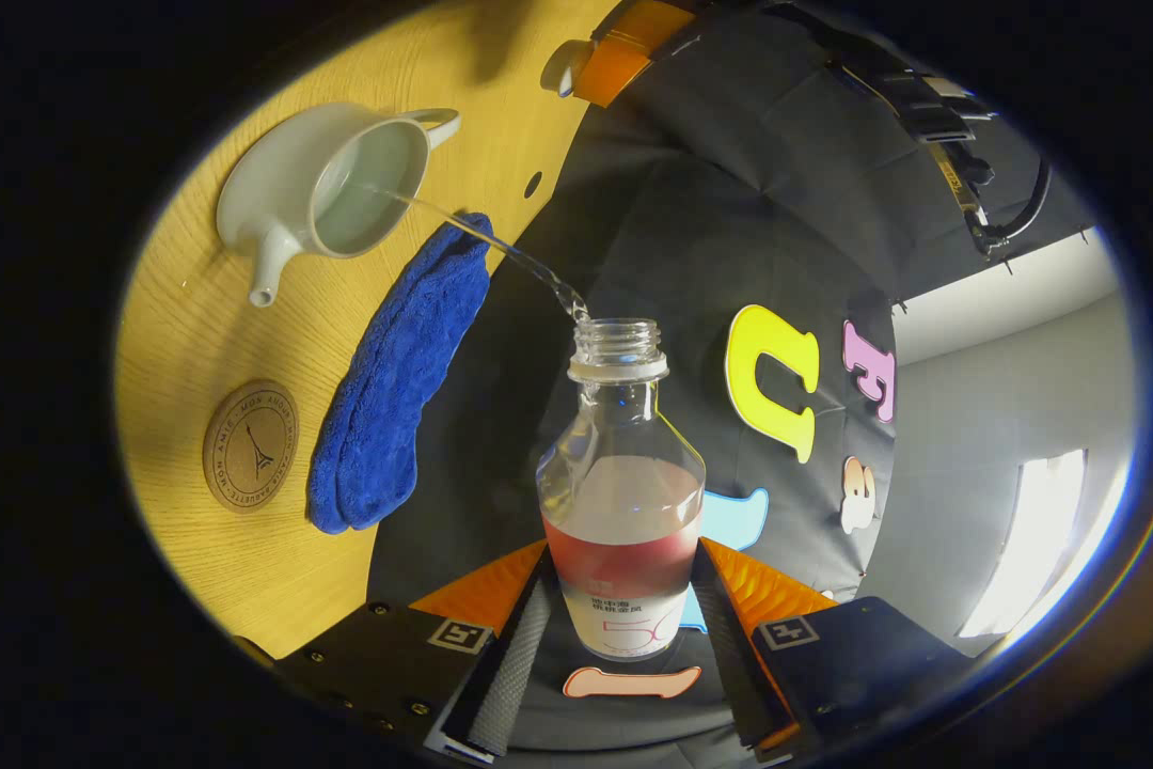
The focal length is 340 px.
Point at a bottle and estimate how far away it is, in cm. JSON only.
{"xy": [621, 468], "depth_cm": 10.1}
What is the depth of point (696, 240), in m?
0.717
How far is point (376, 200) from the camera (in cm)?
9.1
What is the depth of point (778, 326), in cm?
74.3
